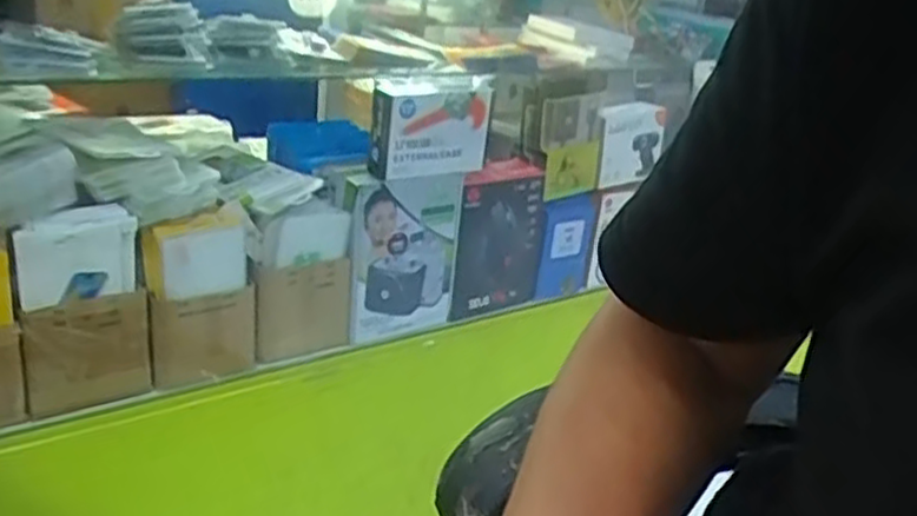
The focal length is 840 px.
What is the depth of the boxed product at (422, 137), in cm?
102.0
